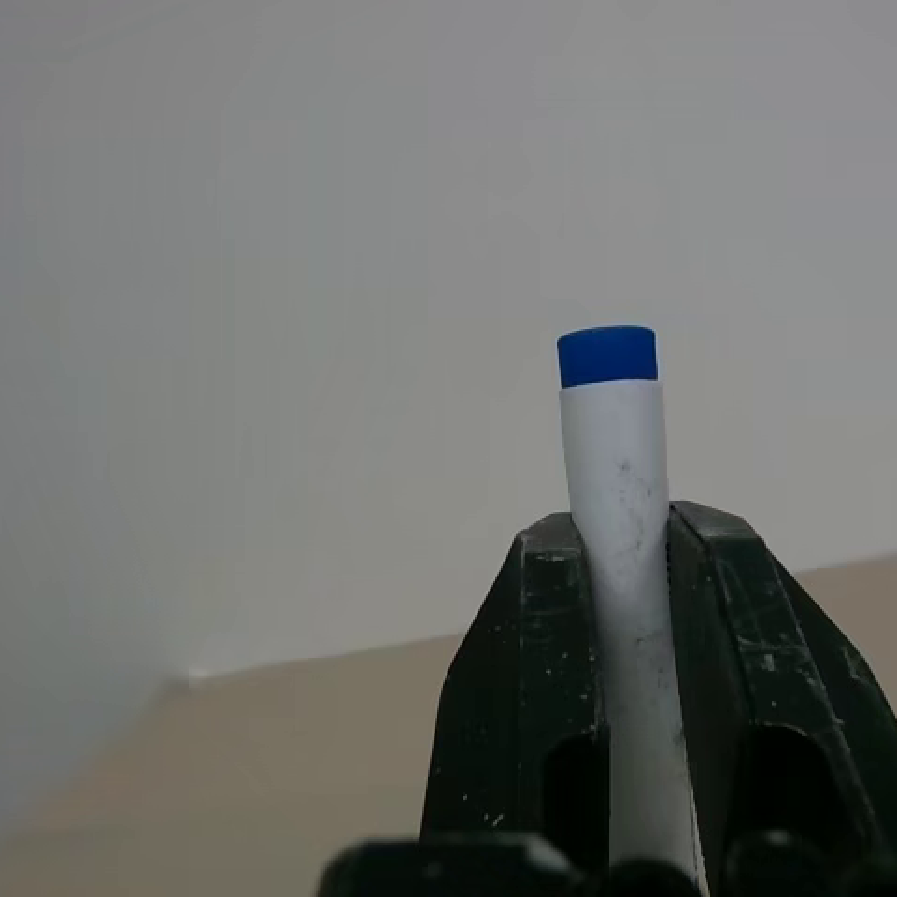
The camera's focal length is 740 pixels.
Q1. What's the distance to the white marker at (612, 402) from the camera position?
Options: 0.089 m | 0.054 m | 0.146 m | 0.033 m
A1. 0.089 m

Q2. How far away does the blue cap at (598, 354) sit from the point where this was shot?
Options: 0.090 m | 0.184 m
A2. 0.090 m

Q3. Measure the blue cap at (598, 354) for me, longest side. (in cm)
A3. 1.2 cm

